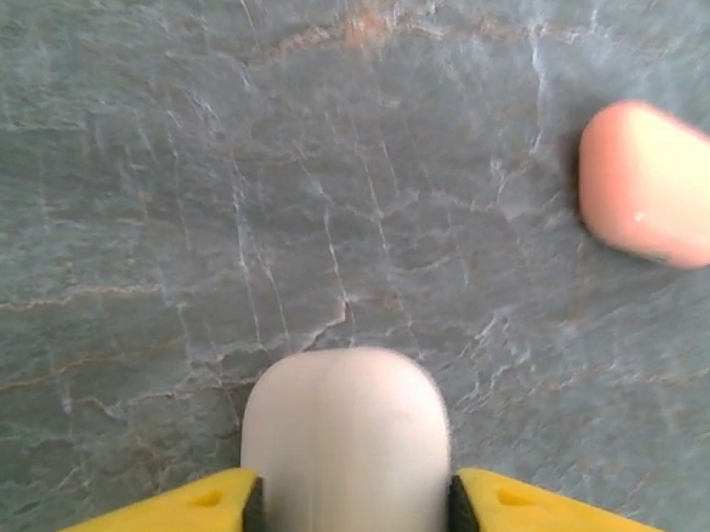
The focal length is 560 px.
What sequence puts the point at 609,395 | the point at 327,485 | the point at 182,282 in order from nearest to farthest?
the point at 327,485, the point at 182,282, the point at 609,395

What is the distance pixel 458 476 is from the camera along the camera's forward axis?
0.291ft

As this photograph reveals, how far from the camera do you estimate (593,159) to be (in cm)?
16.6

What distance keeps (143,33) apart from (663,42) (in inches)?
7.55

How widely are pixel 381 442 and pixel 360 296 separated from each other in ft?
0.162

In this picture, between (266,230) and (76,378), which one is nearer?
(76,378)

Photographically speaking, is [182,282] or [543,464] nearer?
[182,282]

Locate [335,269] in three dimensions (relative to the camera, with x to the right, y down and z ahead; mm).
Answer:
(-4, 1, 131)

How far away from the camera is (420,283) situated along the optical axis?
0.142 metres

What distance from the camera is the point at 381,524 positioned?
0.084 m

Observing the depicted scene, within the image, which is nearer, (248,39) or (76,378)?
(76,378)

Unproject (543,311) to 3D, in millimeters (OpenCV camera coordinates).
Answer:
(54, 13, 160)

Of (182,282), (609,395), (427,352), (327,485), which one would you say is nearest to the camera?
(327,485)

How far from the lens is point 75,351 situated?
0.102 meters

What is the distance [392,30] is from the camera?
0.152 metres

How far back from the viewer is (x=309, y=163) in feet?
0.435

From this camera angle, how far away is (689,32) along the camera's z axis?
0.737 ft

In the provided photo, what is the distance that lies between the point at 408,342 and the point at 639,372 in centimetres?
8.8

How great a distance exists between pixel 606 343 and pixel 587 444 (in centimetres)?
3.1

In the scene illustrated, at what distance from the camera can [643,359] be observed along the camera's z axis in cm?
17.8

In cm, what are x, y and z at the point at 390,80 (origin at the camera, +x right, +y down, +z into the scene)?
(0.9, -4.8, 14.8)

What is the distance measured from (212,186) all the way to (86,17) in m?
0.041

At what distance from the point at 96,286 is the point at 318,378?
0.153 ft
